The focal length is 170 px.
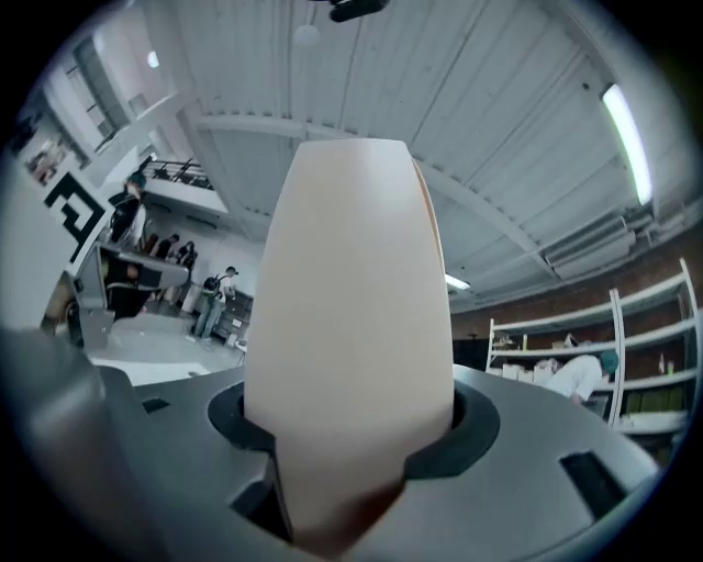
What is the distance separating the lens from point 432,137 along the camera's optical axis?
120.5 cm

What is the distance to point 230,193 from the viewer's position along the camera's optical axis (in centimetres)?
250.9

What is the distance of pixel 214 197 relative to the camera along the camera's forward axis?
2.930m

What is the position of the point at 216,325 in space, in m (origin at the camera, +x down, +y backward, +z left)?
(1.167, -3.186, 3.143)

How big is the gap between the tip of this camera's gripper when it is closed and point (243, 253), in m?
4.918

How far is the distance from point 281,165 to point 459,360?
16.265ft

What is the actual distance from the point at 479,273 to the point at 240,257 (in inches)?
223.76

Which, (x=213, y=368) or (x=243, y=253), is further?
(x=243, y=253)

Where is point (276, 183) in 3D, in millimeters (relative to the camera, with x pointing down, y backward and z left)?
(-1456, -2297, 1179)

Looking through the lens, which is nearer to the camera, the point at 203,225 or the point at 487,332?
the point at 487,332

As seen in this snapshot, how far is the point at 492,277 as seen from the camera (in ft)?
9.001

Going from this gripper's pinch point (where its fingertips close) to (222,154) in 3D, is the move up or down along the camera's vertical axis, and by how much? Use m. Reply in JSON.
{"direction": "up", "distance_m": 1.930}

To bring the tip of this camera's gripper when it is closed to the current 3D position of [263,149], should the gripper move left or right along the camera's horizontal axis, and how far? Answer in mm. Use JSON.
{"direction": "left", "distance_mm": 1157}

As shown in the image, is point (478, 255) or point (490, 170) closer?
point (490, 170)

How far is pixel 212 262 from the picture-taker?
3.671m

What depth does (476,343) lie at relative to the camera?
9.614ft

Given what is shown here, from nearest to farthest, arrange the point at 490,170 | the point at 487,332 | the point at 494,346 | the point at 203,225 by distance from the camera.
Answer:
the point at 490,170, the point at 494,346, the point at 487,332, the point at 203,225

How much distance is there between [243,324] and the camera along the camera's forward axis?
340.8 centimetres

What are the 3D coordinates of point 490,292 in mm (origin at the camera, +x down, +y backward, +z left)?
(399, -3266, -3327)

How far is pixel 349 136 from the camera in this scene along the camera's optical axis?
1374mm

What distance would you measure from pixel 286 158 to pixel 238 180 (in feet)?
4.007

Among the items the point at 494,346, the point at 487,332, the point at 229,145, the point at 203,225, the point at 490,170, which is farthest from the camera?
the point at 203,225

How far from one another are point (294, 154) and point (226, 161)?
1.321 m

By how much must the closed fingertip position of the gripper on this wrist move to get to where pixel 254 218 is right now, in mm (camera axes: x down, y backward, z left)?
(-1270, -3047, 2057)

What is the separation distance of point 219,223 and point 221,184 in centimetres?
220.5

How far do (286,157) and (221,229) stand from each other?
3587mm

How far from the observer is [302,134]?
4.279 feet
